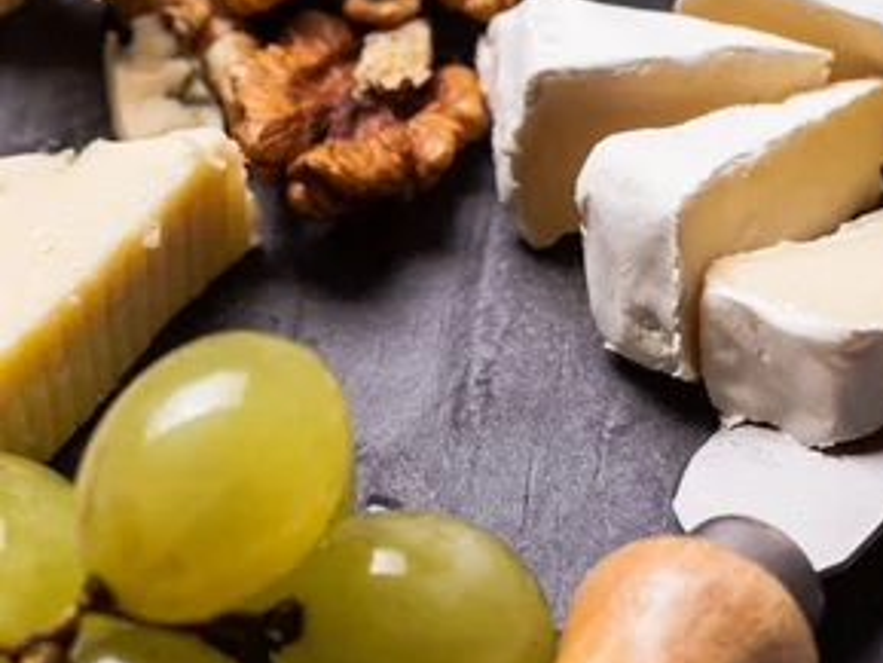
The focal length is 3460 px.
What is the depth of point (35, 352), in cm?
37.3
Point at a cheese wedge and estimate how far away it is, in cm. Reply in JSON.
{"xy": [869, 316], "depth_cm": 37.5}
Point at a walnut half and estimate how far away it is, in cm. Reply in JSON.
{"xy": [389, 148], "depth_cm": 40.5}
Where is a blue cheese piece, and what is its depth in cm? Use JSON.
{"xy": [157, 84], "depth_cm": 41.7}
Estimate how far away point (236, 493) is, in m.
0.334
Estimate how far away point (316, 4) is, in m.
0.429
